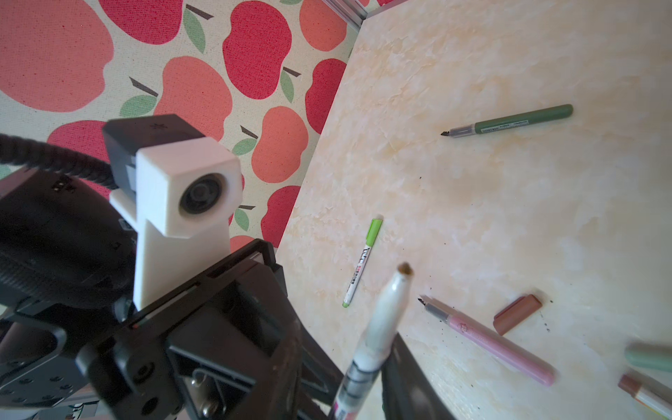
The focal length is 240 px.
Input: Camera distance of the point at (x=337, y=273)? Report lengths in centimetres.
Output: 41.4 cm.
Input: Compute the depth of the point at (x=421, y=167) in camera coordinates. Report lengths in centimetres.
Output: 32.6 cm.
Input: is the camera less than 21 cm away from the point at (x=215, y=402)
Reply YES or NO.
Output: YES.
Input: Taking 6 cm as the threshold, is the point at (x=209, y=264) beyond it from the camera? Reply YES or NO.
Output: YES.
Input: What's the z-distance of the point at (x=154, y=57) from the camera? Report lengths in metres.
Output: 0.446 m.
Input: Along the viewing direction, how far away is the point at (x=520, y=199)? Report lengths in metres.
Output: 0.226 m.
